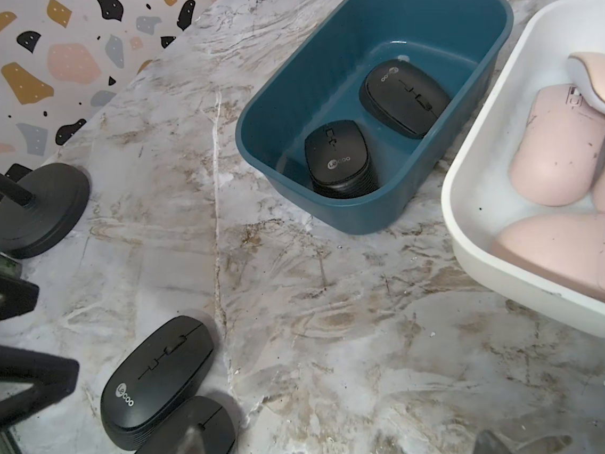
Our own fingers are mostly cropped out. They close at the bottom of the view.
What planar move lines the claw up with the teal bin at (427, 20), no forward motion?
right: 3.4 inches / up: 4.7 inches
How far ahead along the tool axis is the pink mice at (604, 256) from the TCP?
5.3 inches
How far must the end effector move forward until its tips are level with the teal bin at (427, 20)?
14.4 inches
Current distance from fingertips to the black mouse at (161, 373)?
8.7 inches
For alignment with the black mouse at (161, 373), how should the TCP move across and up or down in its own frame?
left: 5.3 inches / down: 4.3 inches
